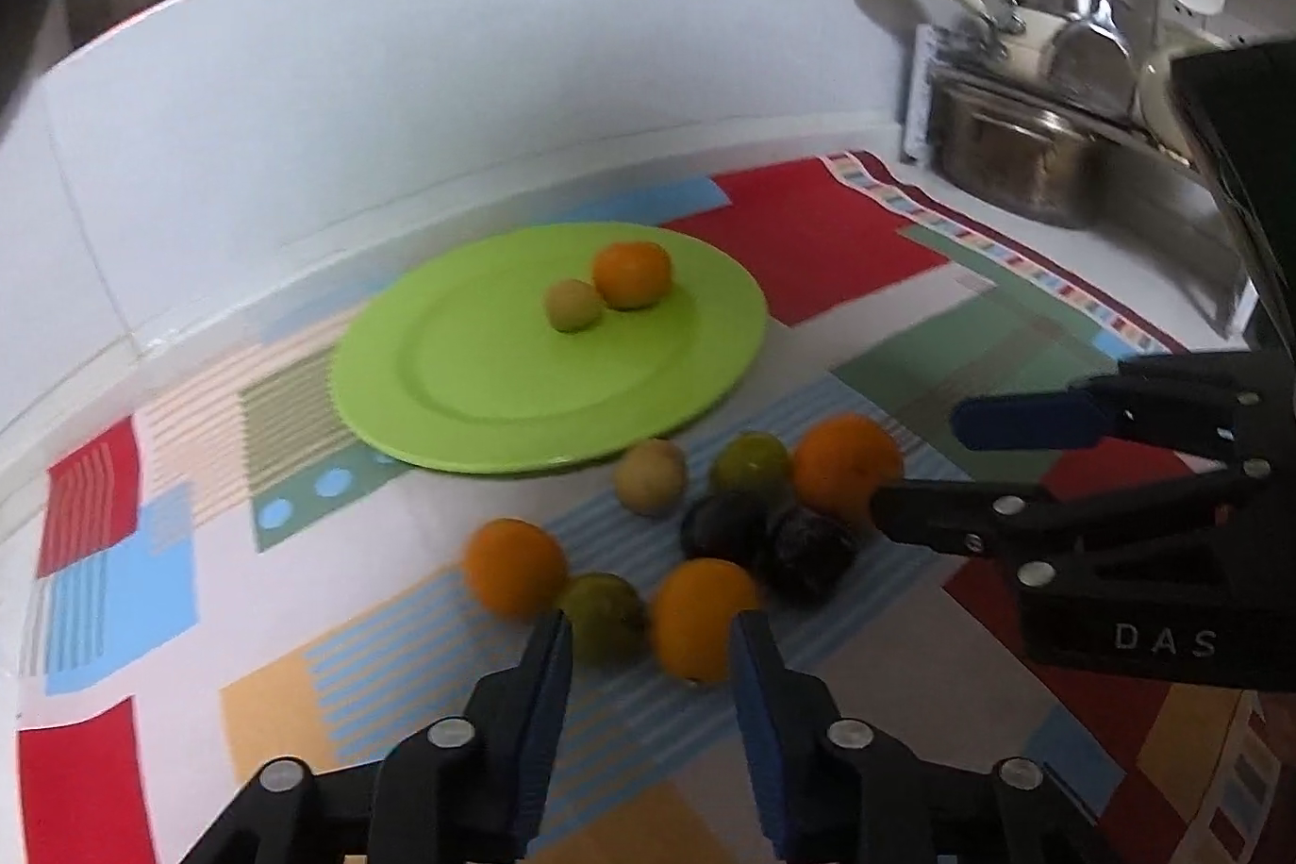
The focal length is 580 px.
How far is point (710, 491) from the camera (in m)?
0.20
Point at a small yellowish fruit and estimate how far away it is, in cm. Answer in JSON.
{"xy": [572, 305], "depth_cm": 27.3}
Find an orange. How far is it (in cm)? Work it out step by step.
Position in the image: (702, 616)
Edges: (669, 675), (726, 561)
Apparent span = sqrt((726 - 669)^2 + (675 - 561)^2) = 127 px
Actual span: about 3.5 cm
Depth = focal length * actual span / apparent span = 580 * 3.5 / 127 = 16.0 cm
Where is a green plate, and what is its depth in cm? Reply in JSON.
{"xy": [467, 396], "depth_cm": 25.3}
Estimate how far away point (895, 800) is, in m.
0.06
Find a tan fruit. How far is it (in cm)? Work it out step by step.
Position in the image: (651, 475)
Edges: (611, 478), (689, 478)
Apparent span = 689 - 611 = 78 px
Actual span: about 2.7 cm
Depth = focal length * actual span / apparent span = 580 * 2.7 / 78 = 20.1 cm
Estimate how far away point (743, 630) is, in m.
0.11
